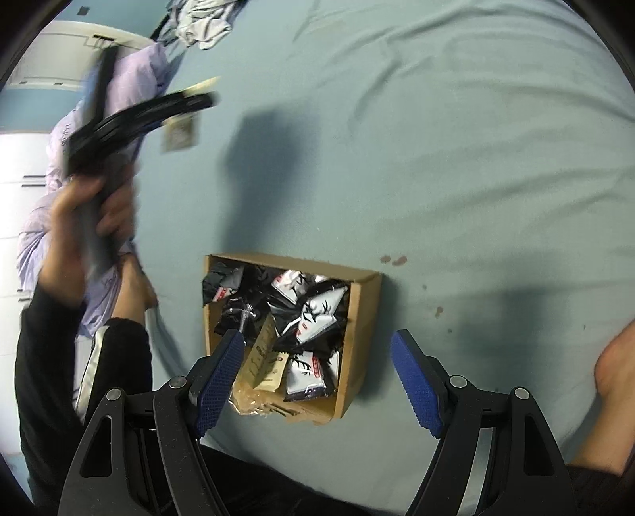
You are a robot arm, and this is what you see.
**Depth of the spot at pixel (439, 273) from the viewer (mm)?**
Looks like 208 millimetres.

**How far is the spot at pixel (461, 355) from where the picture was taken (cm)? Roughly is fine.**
Somewhere near 20 centimetres.

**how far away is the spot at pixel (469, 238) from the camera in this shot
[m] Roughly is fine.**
0.19 metres from the camera.

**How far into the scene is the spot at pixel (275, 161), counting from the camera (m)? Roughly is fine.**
Depth: 0.29 metres.

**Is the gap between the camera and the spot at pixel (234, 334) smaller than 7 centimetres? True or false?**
false

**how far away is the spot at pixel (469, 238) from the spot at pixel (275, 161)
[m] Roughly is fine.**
My estimate is 0.24 metres.

